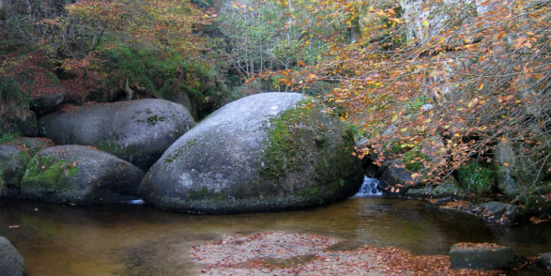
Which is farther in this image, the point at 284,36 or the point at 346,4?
the point at 284,36

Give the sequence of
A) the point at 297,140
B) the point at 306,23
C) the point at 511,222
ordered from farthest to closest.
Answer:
the point at 297,140 → the point at 511,222 → the point at 306,23

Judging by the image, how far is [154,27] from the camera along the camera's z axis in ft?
40.3

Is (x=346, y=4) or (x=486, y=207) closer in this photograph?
(x=346, y=4)

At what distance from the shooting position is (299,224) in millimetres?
8493

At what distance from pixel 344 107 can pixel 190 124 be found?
21.9 ft

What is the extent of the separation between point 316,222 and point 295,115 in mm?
2894

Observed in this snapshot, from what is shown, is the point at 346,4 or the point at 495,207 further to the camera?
the point at 495,207

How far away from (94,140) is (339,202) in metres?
6.63

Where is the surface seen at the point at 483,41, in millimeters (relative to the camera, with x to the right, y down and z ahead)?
(2365, -1092, 5101)

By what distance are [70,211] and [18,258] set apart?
12.4ft

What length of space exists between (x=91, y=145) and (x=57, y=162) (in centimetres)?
164

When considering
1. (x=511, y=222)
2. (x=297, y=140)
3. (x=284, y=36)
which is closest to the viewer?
(x=511, y=222)

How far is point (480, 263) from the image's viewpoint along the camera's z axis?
5.91 m

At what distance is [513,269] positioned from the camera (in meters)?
5.89

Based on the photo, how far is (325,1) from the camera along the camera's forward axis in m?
5.80

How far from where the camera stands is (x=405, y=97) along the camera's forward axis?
5.81 meters

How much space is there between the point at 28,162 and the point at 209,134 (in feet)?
14.9

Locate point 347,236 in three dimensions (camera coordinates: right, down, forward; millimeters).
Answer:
(1242, 1685, 7730)

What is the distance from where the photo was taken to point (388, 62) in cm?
507

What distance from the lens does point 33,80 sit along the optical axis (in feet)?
40.2

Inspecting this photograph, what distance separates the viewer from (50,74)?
12652 mm

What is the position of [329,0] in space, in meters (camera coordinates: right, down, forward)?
(0.68, -1.74, 5.69)
